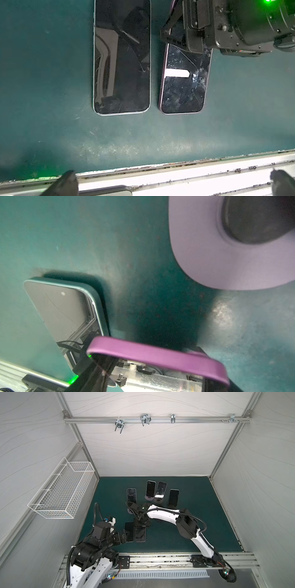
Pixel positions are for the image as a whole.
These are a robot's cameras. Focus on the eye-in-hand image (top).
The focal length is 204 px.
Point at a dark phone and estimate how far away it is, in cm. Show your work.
Location: (121, 51)
Edges: (93, 51), (150, 51)
Apparent size = 150 - 93 = 57 px
Actual size ≈ 7.1 cm
Depth = focal length · actual size / apparent size = 204 · 7.1 / 57 = 25.4 cm
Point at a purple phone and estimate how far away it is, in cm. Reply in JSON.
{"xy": [185, 85], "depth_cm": 29.7}
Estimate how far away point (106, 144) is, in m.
0.248
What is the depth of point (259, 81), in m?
0.366
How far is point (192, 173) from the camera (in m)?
0.299
